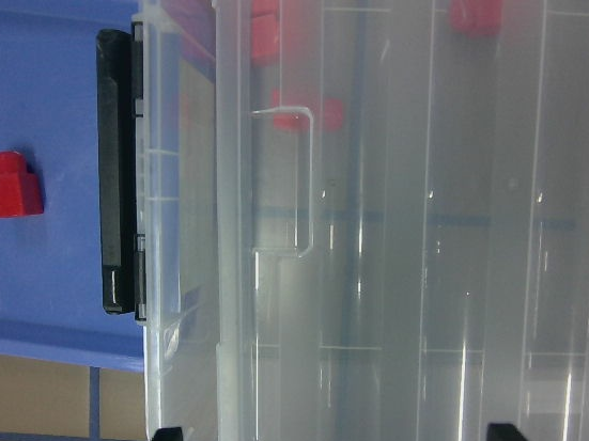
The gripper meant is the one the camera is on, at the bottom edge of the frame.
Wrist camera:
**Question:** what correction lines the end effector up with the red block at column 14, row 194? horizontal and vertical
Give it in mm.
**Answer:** 255 millimetres to the left / 81 millimetres up

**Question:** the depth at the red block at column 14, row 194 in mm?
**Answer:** About 426 millimetres

